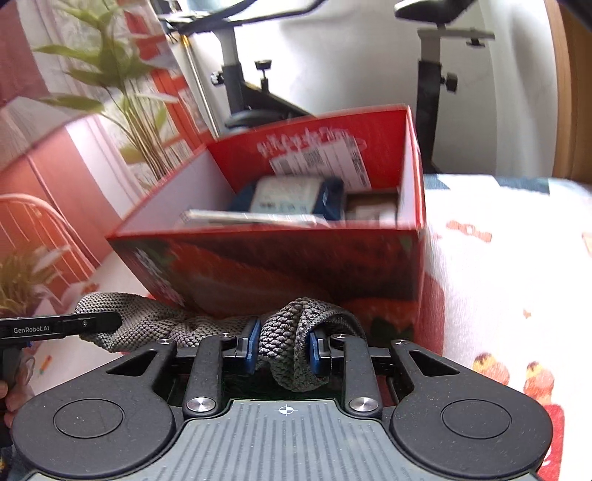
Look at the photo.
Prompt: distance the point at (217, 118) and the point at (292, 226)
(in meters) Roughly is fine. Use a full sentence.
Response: The point at (217, 118) and the point at (292, 226) sit about 1.20 m from each other.

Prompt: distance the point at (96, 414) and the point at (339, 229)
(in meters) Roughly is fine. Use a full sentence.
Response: The point at (96, 414) and the point at (339, 229) sit about 0.13 m from each other.

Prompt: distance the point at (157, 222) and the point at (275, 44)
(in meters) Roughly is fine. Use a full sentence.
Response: The point at (157, 222) and the point at (275, 44) sit about 0.95 m from each other.

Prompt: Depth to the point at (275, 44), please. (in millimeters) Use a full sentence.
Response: The point at (275, 44) has a depth from the camera of 838 mm.

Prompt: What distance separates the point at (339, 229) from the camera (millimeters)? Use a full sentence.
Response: The distance between the lens and the point at (339, 229) is 140 mm.

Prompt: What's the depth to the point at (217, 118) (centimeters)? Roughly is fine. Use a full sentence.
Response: The estimated depth of the point at (217, 118) from the camera is 113 cm.

